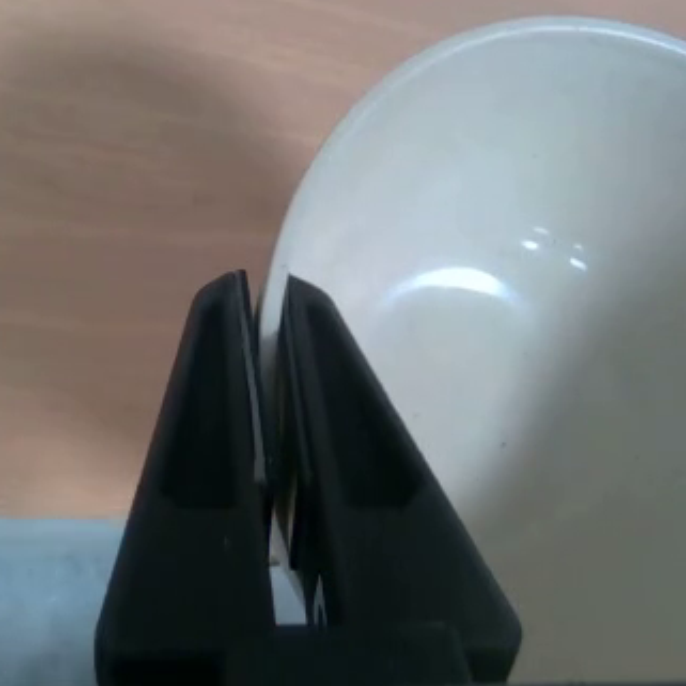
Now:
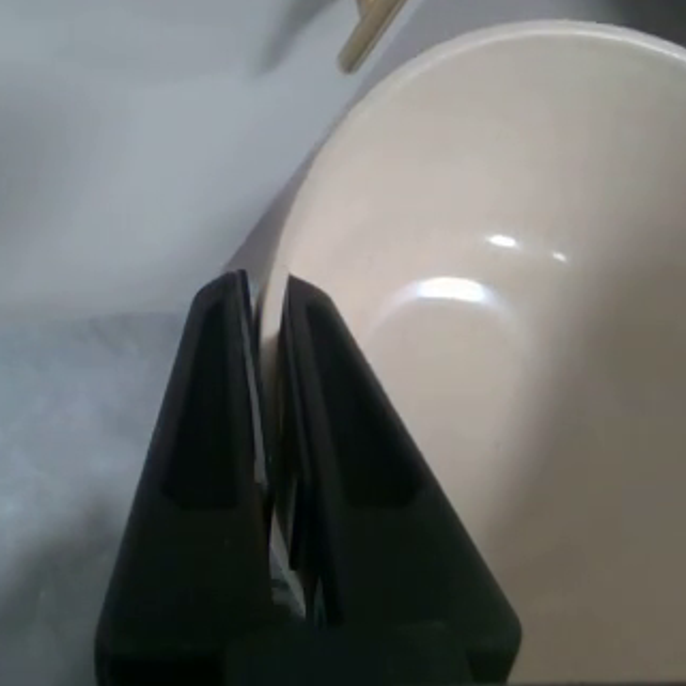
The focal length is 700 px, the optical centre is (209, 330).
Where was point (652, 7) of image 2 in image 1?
hidden
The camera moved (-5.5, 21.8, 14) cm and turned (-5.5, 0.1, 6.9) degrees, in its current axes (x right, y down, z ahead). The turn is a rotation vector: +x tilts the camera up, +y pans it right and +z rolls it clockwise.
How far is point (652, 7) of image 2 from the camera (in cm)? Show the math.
In image 1: hidden, so can't triangulate
Estimated depth ≈ 60.8 cm
